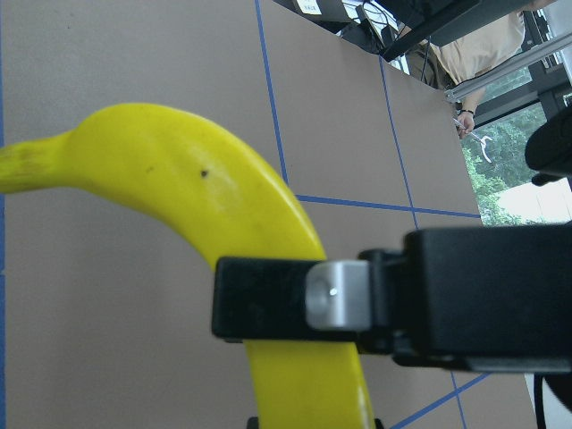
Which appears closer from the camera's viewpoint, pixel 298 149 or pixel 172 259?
pixel 172 259

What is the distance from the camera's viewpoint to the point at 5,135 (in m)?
0.41

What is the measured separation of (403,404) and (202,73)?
2.129 ft

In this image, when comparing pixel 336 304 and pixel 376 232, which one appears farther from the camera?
pixel 376 232

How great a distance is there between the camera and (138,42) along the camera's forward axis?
0.55 m

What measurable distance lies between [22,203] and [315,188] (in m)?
0.45

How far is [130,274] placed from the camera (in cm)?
46.0

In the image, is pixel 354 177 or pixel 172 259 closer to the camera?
pixel 172 259

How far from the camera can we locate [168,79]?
0.57m

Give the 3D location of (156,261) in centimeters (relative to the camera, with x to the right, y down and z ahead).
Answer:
(-15.1, 5.3, 48.6)

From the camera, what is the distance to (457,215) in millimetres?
1123

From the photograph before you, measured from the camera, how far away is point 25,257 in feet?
1.29

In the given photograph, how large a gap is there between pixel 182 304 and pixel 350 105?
58.2 centimetres

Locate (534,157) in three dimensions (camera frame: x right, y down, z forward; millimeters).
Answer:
(133, -31, 222)

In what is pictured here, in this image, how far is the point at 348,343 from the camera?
0.12 meters

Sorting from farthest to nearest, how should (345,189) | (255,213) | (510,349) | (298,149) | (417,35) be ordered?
(417,35), (345,189), (298,149), (255,213), (510,349)

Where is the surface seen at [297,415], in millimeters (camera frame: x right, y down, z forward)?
(3, 59, 124)

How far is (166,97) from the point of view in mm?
559

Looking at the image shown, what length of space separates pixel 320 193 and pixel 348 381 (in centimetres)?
62.0

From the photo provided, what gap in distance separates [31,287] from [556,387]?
417 mm

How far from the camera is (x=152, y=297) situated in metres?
0.47

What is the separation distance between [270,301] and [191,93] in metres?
0.53

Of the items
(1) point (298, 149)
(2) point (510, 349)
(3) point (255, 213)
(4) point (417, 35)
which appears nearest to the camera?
(2) point (510, 349)
